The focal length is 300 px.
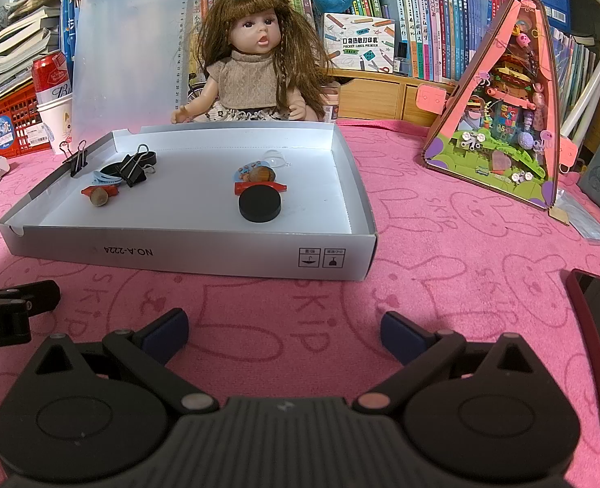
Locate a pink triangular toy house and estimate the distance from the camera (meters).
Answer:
(506, 117), 0.269 meters

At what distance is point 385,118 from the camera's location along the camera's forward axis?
0.467 metres

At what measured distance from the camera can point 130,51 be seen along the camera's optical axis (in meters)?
0.342

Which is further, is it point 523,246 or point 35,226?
point 523,246

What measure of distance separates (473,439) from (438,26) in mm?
583

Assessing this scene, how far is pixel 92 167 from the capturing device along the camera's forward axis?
0.977ft

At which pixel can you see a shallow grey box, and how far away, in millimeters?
(209,259), 174 millimeters

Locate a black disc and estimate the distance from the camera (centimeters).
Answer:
(260, 204), 23.4 centimeters

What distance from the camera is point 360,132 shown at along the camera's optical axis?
1.427ft

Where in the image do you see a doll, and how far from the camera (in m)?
(258, 68), 0.354 m

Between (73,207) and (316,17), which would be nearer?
(73,207)

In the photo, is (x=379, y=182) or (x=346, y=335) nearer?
(x=346, y=335)

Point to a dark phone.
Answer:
(595, 340)

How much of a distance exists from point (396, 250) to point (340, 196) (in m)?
0.079

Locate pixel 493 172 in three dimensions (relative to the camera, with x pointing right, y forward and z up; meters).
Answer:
(0.233, 0.302, 0.084)

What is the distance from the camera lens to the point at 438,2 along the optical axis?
362mm

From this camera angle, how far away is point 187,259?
0.175 metres

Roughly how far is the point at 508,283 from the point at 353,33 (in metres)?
0.422

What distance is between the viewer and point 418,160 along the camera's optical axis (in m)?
0.362

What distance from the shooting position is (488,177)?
0.307 m

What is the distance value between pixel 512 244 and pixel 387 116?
323 millimetres

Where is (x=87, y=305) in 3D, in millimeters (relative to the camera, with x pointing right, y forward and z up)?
(-132, 153, -39)
